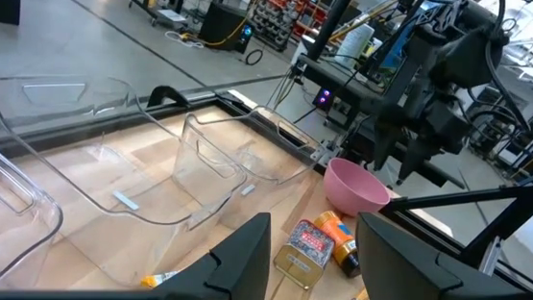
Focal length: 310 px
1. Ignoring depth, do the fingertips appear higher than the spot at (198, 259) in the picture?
Yes.
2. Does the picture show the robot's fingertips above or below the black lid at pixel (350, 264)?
Above.
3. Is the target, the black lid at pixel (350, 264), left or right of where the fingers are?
Right.
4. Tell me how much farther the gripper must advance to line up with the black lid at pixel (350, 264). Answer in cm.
Around 31.4 centimeters.
